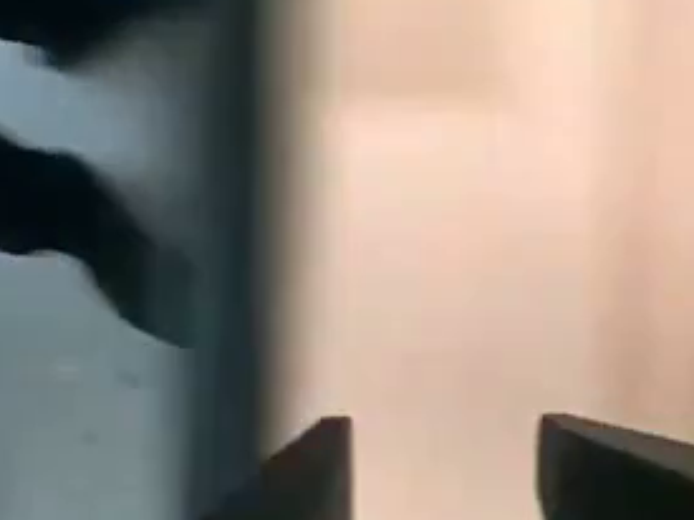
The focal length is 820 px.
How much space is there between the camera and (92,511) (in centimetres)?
19.9

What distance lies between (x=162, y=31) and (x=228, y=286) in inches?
2.38

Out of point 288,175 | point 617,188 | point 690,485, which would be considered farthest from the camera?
point 288,175

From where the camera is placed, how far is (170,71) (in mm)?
193

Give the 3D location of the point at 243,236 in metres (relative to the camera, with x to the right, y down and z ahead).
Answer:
(-0.024, -0.005, 0.190)

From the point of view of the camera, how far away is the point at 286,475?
83mm

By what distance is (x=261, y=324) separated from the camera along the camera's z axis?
18.9cm

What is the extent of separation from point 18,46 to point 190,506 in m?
0.12

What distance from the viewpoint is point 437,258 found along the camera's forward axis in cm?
17.8

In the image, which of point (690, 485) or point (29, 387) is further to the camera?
point (29, 387)

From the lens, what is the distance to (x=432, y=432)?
178 mm

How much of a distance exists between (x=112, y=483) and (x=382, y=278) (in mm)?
83

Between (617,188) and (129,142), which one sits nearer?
(617,188)

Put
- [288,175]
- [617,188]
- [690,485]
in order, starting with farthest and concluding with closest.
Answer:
[288,175] > [617,188] > [690,485]

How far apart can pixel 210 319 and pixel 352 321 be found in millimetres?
34

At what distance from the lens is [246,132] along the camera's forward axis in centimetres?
18.9

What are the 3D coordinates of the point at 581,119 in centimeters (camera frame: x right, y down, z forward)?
(4.8, -2.9, 16.9)

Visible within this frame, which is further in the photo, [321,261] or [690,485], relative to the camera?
[321,261]

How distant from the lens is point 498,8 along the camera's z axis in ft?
0.57

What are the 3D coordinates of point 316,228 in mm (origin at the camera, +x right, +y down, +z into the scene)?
(-7, -7, 185)

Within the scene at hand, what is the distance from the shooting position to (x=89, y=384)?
198 millimetres

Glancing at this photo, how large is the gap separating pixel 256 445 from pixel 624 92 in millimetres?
111

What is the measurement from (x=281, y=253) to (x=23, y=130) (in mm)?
71
